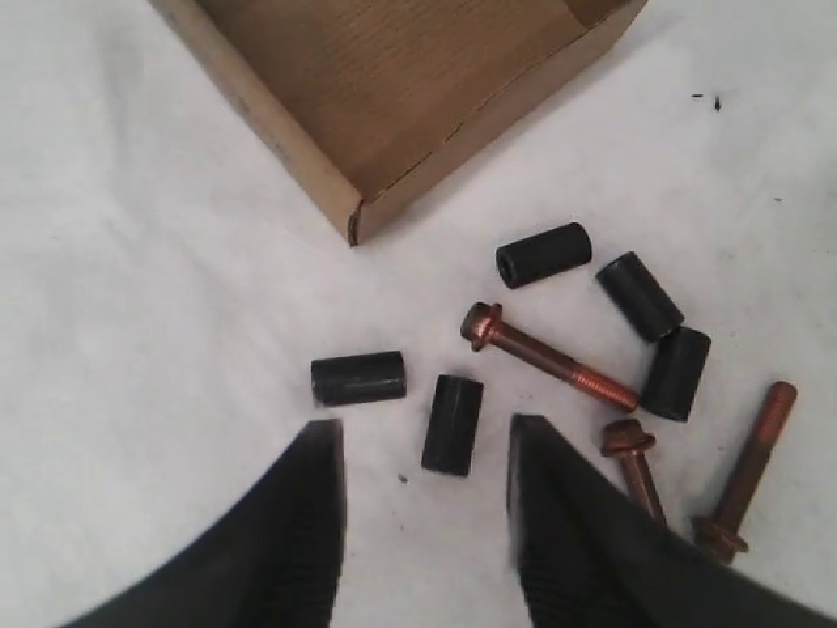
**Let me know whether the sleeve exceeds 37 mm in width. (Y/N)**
N.

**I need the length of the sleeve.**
Around 35 mm.

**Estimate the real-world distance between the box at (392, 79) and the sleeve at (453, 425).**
Around 140 mm.

